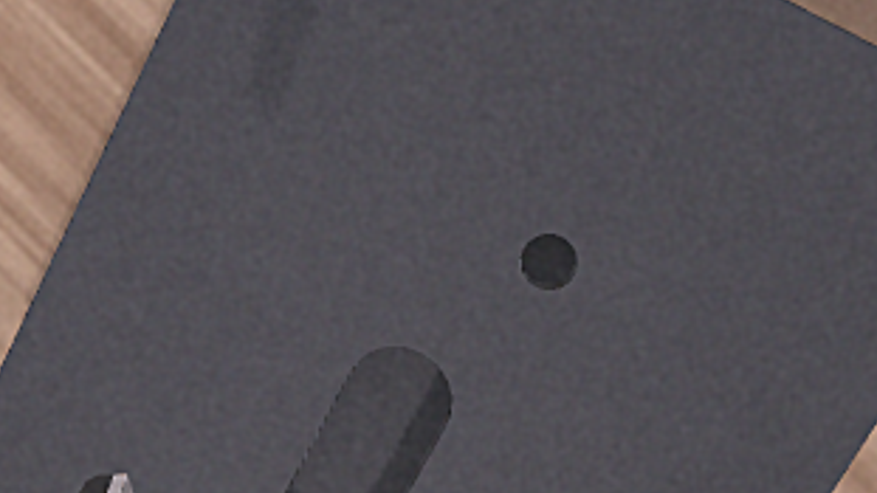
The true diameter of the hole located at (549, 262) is 0.8 centimeters.
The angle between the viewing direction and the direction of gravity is 10°.
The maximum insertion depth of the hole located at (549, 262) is 0.5 centimeters.
